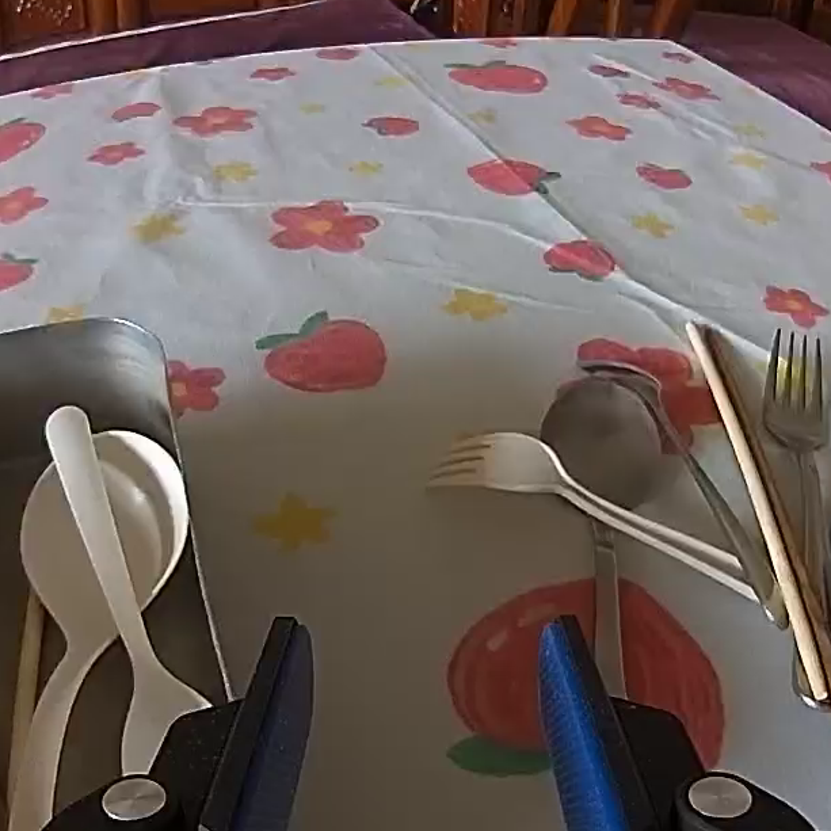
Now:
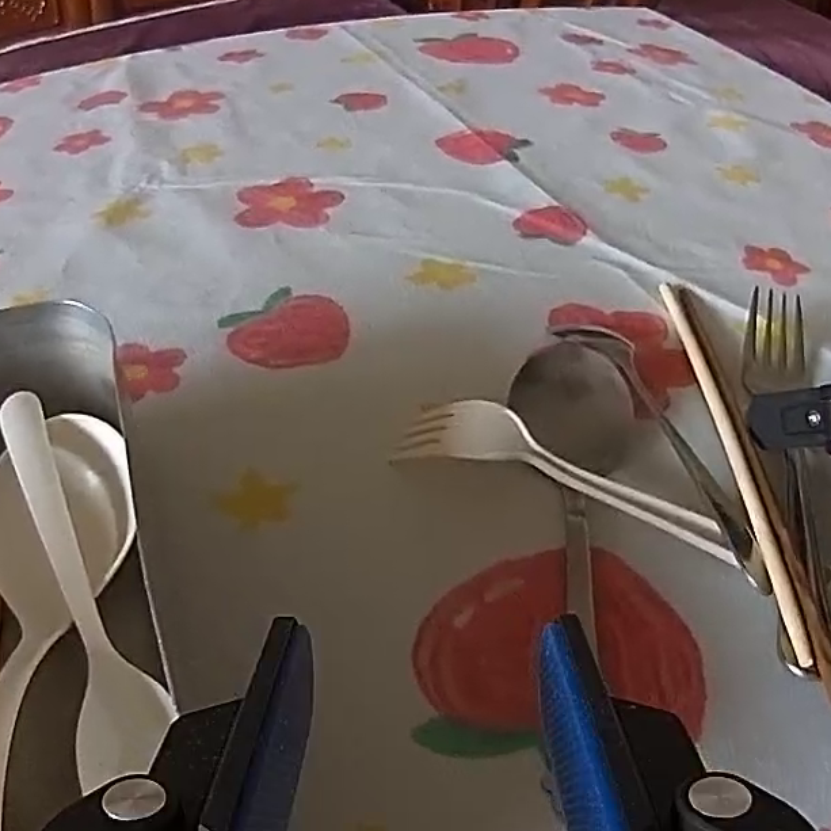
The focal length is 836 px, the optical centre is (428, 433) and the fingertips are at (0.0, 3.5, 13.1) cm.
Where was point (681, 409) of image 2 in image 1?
[705, 447]
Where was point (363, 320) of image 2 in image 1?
[399, 347]
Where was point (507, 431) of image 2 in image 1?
[541, 464]
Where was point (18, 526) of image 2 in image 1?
[64, 540]
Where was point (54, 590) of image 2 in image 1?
[101, 604]
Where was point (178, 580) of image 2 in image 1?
[220, 598]
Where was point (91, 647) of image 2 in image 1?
[137, 661]
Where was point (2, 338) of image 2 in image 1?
[48, 352]
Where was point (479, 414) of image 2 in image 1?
[513, 446]
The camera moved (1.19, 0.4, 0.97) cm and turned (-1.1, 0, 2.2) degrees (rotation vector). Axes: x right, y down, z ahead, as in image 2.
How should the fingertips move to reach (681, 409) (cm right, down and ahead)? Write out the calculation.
Match in image 1: (705, 447)
Lens distortion: small
With the camera's turn undone = (705, 447) rotated by (1.1, 0, -2.2) degrees = (705, 420)
Shift in x = 705 - 681 = 24 px
Pixels from centre = 705 - 428 = 277 px
Depth = (focal length · move right - pixels from centre · move ahead) / shift = (836 · 1.19 - 277 · 0.97) / 24 = (994.84 - 268.69) / 24 = 726.15 / 24 = 30.3 cm
Right of the camera ≈ 9.5 cm
Down from the camera ≈ -0.9 cm
From the fingertips = (right, down, depth) - fingertips = (9.5, -0.9, 30.3) - (0.0, 3.5, 13.1) = (9.5, -4.4, 17.2) cm
Would the fingertips close on that exact spot? no
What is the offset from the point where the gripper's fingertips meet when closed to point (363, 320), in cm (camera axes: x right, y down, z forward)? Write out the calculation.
Match in image 1: (399, 347)
Lens distortion: small
With the camera's turn undone = (399, 347) rotated by (1.1, 0, -2.2) degrees = (395, 332)
Shift in x = 395 - 363 = 32 px
Pixels from centre = 395 - 428 = -33 px
Depth = (focal length · move right - pixels from centre · move ahead) / shift = (836 · 1.19 - (-33) · 0.97) / 32 = (994.84 - (-32.01)) / 32 = 1026.85 / 32 = 32.1 cm
Right of the camera = (x - centre x) · depth / focal length = (363 - 428) · 32.1 / 836 = -2.5 cm
Down from the camera = (y - centre y) · depth / focal length = (320 - 433) · 32.1 / 836 = -4.3 cm
From the fingertips = (right, down, depth) - fingertips = (-2.5, -4.3, 32.1) - (0.0, 3.5, 13.1) = (-2.5, -7.8, 19.0) cm
Would the fingertips close on that exact spot? no
